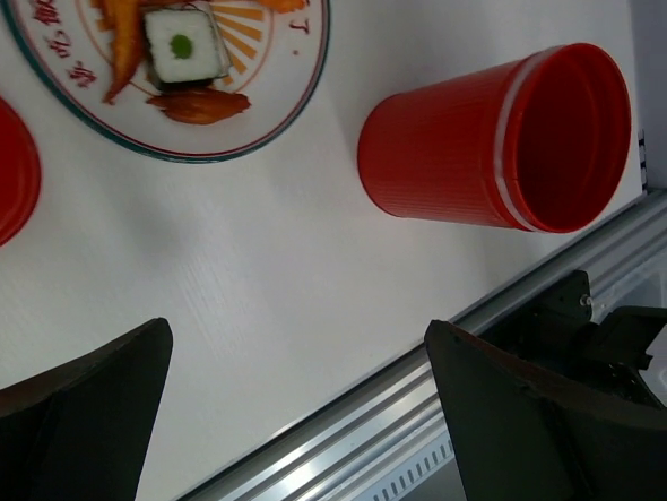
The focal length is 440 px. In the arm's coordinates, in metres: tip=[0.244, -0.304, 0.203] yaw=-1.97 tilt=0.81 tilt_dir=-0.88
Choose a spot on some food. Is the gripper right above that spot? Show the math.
Food: at (188, 50)
Going straight down, the gripper lands at: (185, 260)
Error right in the picture ≈ -0.002 m
Error up in the picture ≈ 0.133 m
Picture right, in the arm's axes = (cos(yaw), sin(yaw)) = (cos(-1.97), sin(-1.97)) = (-0.389, -0.921)
Picture up, in the arm's axes = (-sin(yaw), cos(yaw)) = (0.921, -0.389)
Move = error right × picture right + error up × picture up = -0.002 × (-0.389, -0.921) + 0.133 × (0.921, -0.389) = (0.123, -0.050) m
Target = tip + move = (0.244, -0.304) + (0.123, -0.050) = (0.367, -0.354) m
Distance to move = √(0.123² + (-0.050)²) = 0.133 m
Lined up (within 0.02 m)? 0.133 ≥ 0.02, so no
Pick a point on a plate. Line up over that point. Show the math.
Plate: at (276, 50)
Going straight down, the gripper lands at: (185, 260)
Error right in the picture ≈ 0.064 m
Error up in the picture ≈ 0.149 m
Picture right, in the arm's axes = (cos(yaw), sin(yaw)) = (cos(-1.97), sin(-1.97)) = (-0.389, -0.921)
Picture up, in the arm's axes = (-sin(yaw), cos(yaw)) = (0.921, -0.389)
Move = error right × picture right + error up × picture up = 0.064 × (-0.389, -0.921) + 0.149 × (0.921, -0.389) = (0.112, -0.117) m
Target = tip + move = (0.244, -0.304) + (0.112, -0.117) = (0.356, -0.421) m
Distance to move = √(0.112² + (-0.117)²) = 0.162 m
Already lined up (within 0.02 m)? 0.162 ≥ 0.02, so no
